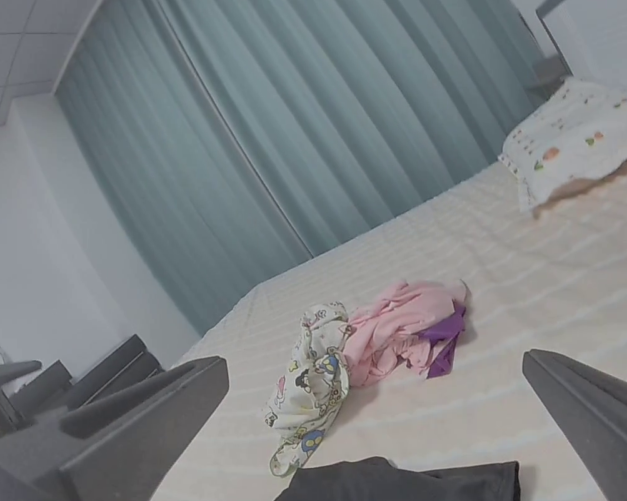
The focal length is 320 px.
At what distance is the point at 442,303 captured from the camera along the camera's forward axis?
50.8 centimetres

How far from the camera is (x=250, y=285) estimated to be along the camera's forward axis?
95.86 inches

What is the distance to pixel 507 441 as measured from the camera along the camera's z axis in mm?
296

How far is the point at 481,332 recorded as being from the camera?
1.541ft

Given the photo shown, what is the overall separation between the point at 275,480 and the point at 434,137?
1.526 m

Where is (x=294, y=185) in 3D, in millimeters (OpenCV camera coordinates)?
(-121, -385, 1920)

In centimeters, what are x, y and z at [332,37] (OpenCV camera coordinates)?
(6.8, -108.8, 144.7)

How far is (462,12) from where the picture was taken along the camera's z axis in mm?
1166

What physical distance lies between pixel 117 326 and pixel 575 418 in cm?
309.6

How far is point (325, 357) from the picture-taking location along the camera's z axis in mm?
557

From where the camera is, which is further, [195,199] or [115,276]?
[115,276]

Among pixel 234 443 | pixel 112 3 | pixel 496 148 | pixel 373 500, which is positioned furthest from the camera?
pixel 112 3

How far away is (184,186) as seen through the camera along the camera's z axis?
2283 mm

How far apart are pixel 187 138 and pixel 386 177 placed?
1378 mm

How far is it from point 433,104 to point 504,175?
0.660m

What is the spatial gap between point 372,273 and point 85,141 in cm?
294.6

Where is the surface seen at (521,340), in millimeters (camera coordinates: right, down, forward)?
(285, 135, 395)

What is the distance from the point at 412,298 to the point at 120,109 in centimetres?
266.9

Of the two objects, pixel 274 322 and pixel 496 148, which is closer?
pixel 274 322

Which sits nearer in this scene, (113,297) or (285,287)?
(285,287)

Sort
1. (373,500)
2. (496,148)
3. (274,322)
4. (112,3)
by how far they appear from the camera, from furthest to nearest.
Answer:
(112,3)
(496,148)
(274,322)
(373,500)

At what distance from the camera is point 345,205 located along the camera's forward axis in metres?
1.840

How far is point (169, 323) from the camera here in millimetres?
2873
